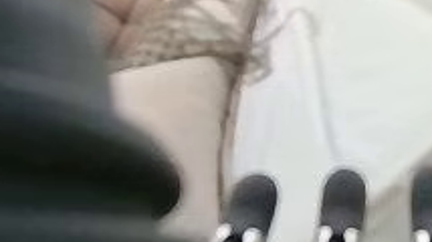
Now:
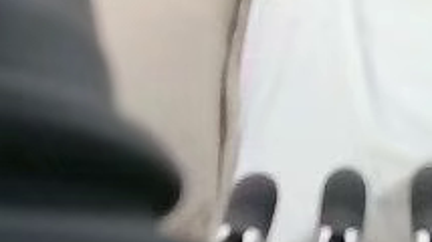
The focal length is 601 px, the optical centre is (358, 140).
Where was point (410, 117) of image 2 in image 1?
[360, 163]
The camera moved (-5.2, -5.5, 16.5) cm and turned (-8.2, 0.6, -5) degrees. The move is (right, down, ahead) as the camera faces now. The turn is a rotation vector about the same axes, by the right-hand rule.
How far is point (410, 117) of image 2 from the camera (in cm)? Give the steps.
In image 1: (360, 163)
Lens distortion: small
Without the rotation = (360, 163) rotated by (8.2, -0.6, 5) degrees = (355, 77)
Disparity in x = 355 − 410 = -55 px
Pixels from centre = 355 − 358 = -3 px
Depth = (focal length × move right − pixels from centre × move ahead) ÷ disparity = (601 × (-5.2) − (-3) × 16.5) ÷ (-55) = (-3125.2 − (-49.5)) ÷ (-55) = -3075.7 ÷ (-55) = 55.9 cm
